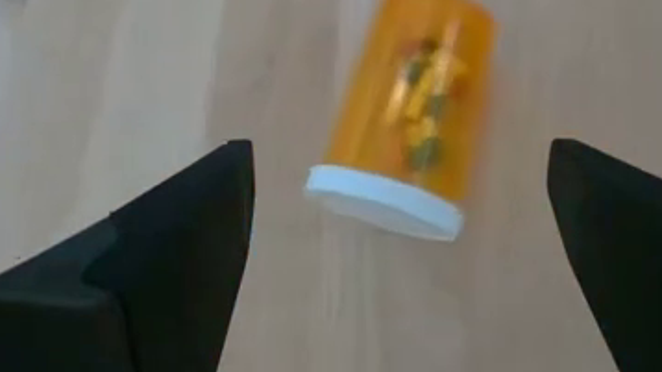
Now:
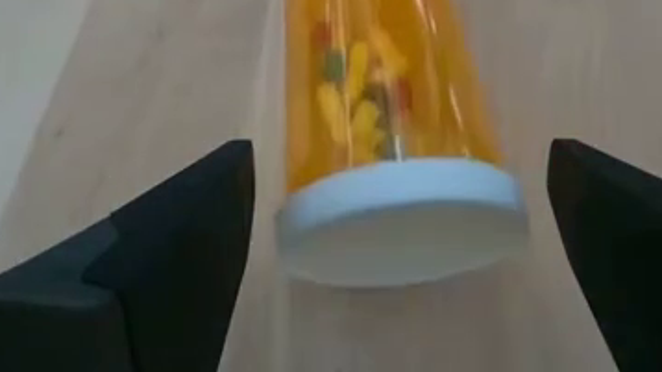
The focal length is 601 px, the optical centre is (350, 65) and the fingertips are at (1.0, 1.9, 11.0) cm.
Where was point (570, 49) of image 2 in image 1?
[575, 25]
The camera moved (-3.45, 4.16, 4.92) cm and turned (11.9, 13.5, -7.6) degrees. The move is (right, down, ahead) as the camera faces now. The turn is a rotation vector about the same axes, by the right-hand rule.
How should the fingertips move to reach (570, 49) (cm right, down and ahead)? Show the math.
In image 1: (575, 25)
Lens distortion: small
With the camera's turn undone = (575, 25) rotated by (-11.9, -13.5, 7.6) degrees = (421, 169)
Disparity in x = 421 - 570 = -149 px
Pixels from centre = 421 - 350 = 71 px
Depth = (focal length * move right - pixels from centre * move ahead) / disparity = (601 * (-3.45) - 71 * 4.92) / (-149) = (-2073.45 - 349.32) / (-149) = -2422.77 / (-149) = 16.3 cm
Right of the camera = (x - centre x) * depth / focal length = (570 - 350) * 16.3 / 601 = 6.0 cm
Down from the camera = (y - centre y) * depth / focal length = (49 - 65) * 16.3 / 601 = -0.4 cm
From the fingertips = (right, down, depth) - fingertips = (6.0, -0.4, 16.3) - (1.0, 1.9, 11.0) = (5.0, -2.3, 5.3) cm
Between the fingers? no
